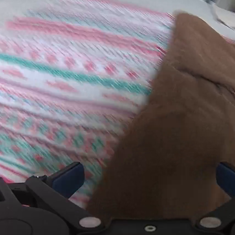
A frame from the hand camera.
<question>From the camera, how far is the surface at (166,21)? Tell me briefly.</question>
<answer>I'd say 51.0 cm.</answer>
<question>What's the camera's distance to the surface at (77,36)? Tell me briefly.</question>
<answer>Close to 32.9 cm.</answer>
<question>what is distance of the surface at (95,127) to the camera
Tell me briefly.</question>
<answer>19.3 cm.</answer>
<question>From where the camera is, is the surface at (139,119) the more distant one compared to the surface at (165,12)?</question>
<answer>no</answer>
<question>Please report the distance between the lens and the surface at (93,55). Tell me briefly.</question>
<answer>28.8 cm from the camera.</answer>
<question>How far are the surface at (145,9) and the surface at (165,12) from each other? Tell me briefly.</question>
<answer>About 8.6 cm apart.</answer>
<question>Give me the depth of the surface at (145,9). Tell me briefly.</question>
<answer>57.3 cm, roughly.</answer>
